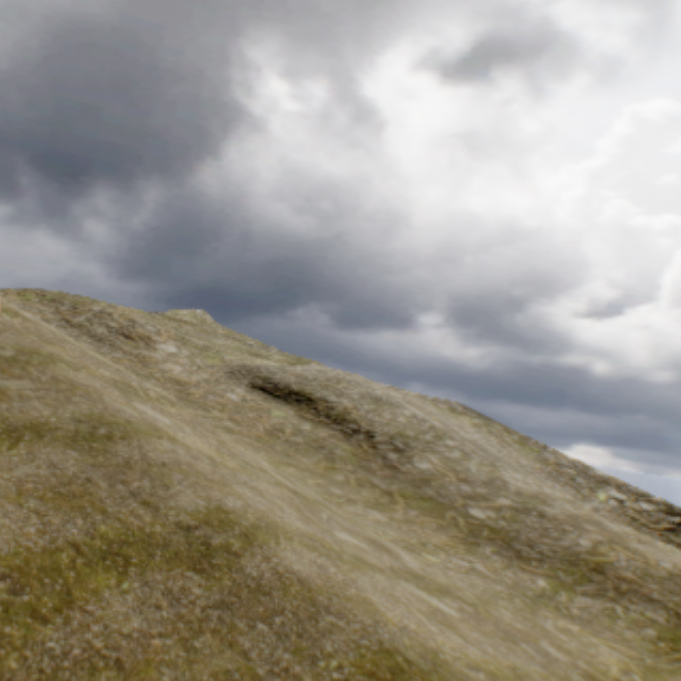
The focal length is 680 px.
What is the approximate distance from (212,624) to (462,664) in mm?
4000

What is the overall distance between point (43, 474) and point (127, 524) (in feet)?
5.08

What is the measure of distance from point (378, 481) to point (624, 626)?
30.4 ft

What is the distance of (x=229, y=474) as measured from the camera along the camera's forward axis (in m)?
12.8

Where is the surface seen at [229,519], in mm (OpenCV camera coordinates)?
(-1730, 2713, 10179)

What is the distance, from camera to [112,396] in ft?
44.6

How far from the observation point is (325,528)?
14.2 metres

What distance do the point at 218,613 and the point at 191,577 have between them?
2.14ft

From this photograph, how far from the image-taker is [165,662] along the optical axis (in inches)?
279

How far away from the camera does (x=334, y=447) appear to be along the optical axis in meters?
29.9

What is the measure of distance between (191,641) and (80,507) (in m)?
2.66

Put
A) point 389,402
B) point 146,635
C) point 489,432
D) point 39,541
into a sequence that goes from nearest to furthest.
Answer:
point 146,635
point 39,541
point 389,402
point 489,432

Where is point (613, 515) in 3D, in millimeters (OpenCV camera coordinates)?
(15175, 10203, 43955)

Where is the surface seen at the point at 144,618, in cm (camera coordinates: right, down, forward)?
(-228, 319, 757)

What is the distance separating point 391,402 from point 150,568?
94.7 ft

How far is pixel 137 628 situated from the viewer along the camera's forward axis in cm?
737

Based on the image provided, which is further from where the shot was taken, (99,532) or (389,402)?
(389,402)

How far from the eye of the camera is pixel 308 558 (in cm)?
1063

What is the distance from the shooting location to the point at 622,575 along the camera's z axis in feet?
79.6

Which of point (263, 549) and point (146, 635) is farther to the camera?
point (263, 549)

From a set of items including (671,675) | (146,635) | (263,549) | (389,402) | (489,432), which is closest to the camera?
(146,635)

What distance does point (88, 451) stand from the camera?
10.5 metres

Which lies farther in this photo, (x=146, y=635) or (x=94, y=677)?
(x=146, y=635)
